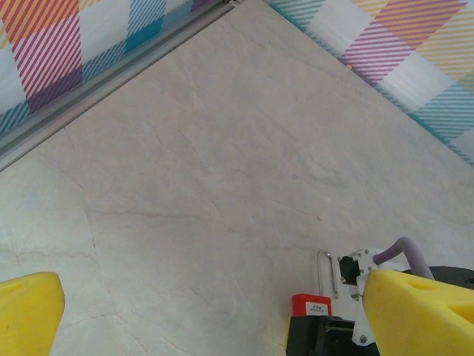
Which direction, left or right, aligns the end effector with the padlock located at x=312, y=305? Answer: right
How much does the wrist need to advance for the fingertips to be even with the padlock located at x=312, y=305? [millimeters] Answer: ~175 mm
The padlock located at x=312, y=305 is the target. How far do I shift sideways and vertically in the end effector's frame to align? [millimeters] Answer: 110 mm to the right / 210 mm down
